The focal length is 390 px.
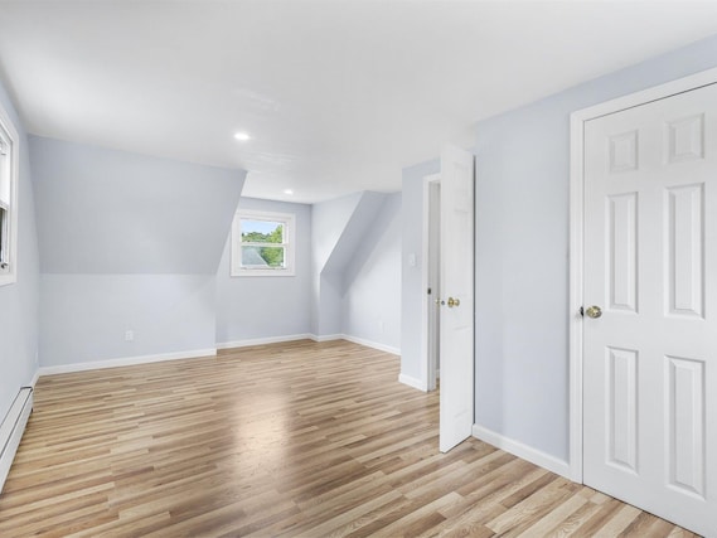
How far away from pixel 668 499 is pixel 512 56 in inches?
92.1

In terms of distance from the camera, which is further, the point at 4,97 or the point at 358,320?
the point at 358,320

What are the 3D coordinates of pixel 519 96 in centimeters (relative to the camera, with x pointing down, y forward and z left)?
(-108, 244, -101)

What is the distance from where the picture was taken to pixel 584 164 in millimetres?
2243

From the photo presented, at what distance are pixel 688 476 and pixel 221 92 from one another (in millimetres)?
3252

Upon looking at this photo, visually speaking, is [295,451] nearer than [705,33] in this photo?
No

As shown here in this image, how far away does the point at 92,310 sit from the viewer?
4.55m

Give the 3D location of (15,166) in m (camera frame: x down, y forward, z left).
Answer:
(-0.75, 2.88, 2.51)

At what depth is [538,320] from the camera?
248 centimetres

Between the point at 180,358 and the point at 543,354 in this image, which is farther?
the point at 180,358

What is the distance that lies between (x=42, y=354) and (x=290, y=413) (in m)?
3.06

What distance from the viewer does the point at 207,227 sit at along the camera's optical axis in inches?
185

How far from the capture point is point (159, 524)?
6.11 feet

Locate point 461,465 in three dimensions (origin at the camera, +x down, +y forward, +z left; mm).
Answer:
(1229, 2436, -646)

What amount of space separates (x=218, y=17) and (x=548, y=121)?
195 centimetres

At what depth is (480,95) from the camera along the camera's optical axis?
2.43 m

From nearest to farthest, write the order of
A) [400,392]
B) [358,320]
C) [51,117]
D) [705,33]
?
[705,33] → [51,117] → [400,392] → [358,320]

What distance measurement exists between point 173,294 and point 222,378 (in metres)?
1.45

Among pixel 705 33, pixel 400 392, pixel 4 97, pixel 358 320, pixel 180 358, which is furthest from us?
pixel 358 320

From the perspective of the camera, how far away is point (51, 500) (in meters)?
2.05

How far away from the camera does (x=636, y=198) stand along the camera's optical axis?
2.03m

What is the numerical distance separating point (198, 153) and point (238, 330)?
304cm

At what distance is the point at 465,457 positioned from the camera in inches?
99.7
